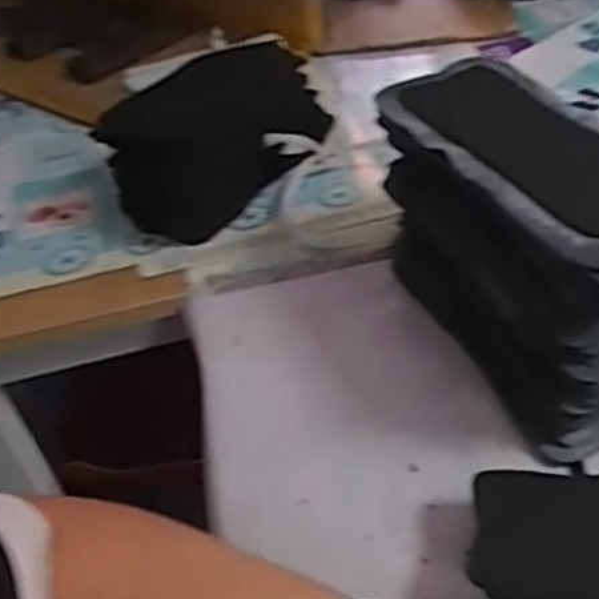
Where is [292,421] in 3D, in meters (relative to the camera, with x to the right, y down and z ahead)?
(-0.004, 0.075, 0.487)

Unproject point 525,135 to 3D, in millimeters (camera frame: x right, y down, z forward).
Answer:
(137, -100, 468)

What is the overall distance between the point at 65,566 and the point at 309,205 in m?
0.427

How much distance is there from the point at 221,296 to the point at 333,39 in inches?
17.39

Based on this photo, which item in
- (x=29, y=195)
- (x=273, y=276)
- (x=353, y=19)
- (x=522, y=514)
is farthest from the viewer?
(x=353, y=19)

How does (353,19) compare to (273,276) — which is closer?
(273,276)

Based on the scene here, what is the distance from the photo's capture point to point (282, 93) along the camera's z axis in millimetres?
683

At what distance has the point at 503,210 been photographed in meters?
0.395

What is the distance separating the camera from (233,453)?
47.3cm

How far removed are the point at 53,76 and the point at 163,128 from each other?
1.354ft

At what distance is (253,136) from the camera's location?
671mm

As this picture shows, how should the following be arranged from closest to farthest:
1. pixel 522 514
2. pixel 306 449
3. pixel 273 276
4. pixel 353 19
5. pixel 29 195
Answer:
pixel 522 514 < pixel 306 449 < pixel 273 276 < pixel 29 195 < pixel 353 19

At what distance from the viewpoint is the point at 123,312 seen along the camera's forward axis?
2.059 feet

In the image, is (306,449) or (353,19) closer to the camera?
(306,449)

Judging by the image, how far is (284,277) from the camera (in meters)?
0.610

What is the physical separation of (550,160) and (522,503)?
0.214 meters

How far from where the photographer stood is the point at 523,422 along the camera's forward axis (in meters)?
0.456

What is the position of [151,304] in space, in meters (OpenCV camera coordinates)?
(-0.112, 0.004, 0.626)

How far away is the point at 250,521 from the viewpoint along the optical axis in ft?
1.442

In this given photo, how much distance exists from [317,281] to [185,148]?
162 mm

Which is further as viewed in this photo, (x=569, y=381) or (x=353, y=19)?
(x=353, y=19)

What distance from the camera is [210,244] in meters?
0.666

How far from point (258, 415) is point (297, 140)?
27.3 centimetres
